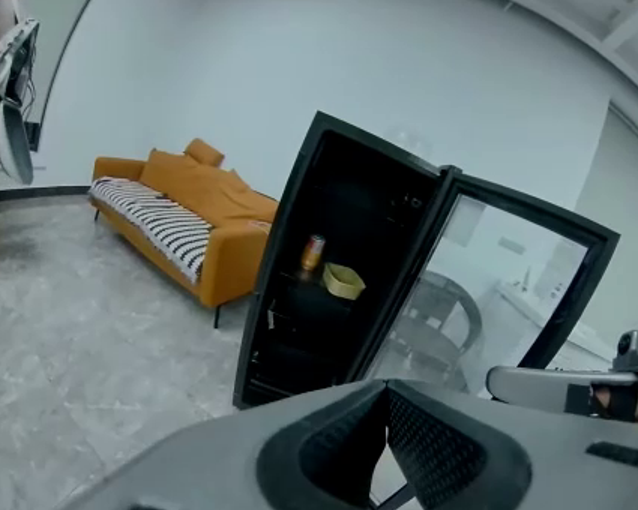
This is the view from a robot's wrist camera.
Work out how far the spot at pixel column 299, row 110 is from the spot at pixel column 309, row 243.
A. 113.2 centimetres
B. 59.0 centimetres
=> A
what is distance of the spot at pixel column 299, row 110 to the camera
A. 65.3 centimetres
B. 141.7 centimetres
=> B
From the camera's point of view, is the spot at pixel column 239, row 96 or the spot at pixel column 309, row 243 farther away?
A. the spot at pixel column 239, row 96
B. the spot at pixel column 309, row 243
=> A
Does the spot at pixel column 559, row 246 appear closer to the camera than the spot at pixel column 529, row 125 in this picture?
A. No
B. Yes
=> B
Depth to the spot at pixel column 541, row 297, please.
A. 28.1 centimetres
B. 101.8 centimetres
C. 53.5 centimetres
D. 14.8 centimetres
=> A
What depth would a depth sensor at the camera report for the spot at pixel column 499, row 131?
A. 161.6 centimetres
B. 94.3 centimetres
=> B
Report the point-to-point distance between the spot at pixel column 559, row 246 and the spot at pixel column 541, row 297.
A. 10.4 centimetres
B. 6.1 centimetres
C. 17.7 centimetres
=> A
